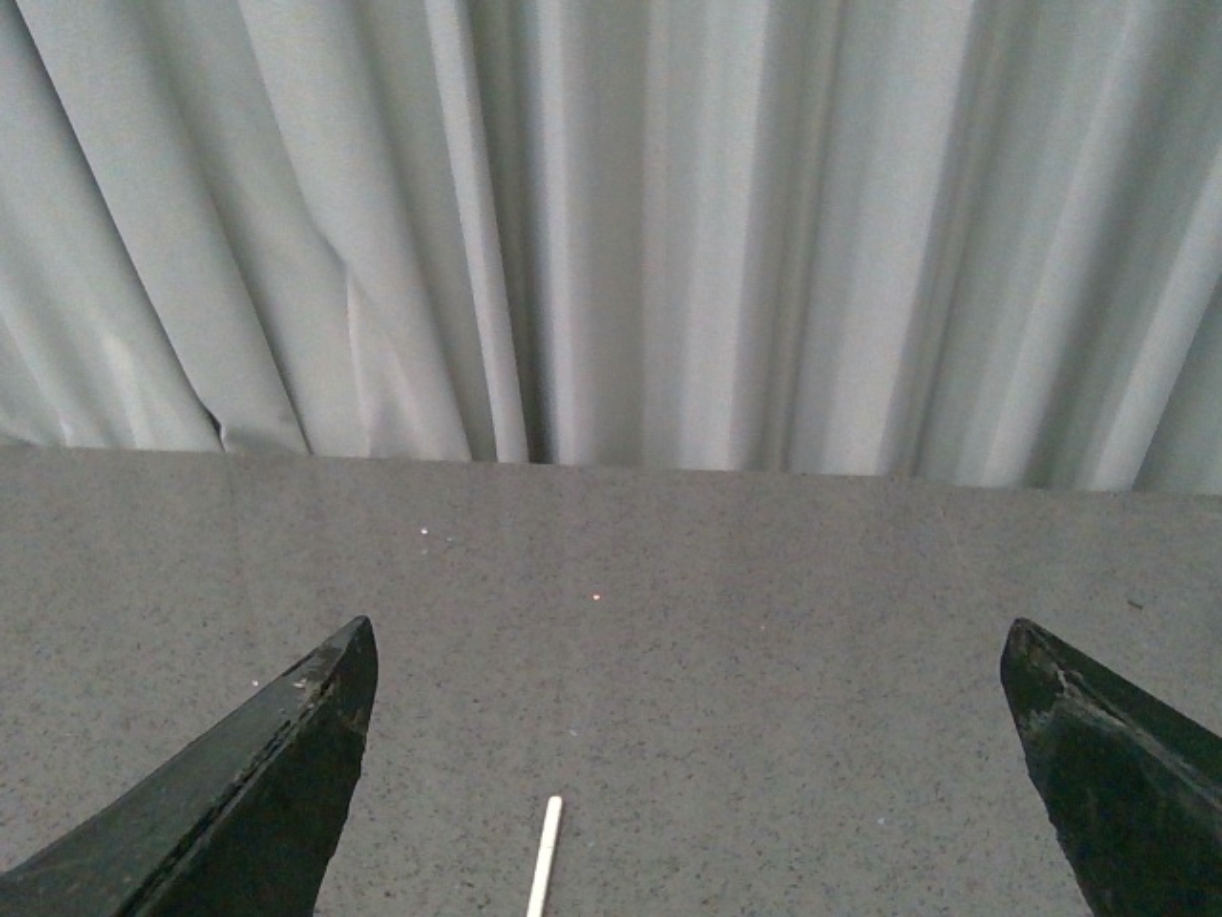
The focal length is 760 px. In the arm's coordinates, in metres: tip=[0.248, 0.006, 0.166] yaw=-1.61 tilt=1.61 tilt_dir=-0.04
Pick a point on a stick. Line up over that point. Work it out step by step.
Stick: pixel (554, 803)
Spot straight below the gripper: below the image
Offset right in the image ≈ -0.046 m
Offset up in the image ≈ 0.188 m
Image right, in the arm's axes = (cos(yaw), sin(yaw)) = (cos(-1.61), sin(-1.61)) = (-0.039, -0.999)
Image up, in the arm's axes = (-sin(yaw), cos(yaw)) = (0.999, -0.039)
Move = offset right × image right + offset up × image up = -0.046 × (-0.039, -0.999) + 0.188 × (0.999, -0.039) = (0.190, 0.039) m
Target = tip + move = (0.248, 0.006) + (0.190, 0.039) = (0.438, 0.045) m
Distance to move = √(0.190² + 0.039²) = 0.194 m
Lined up to begin with (within 0.02 m)? 0.194 ≥ 0.02, so no
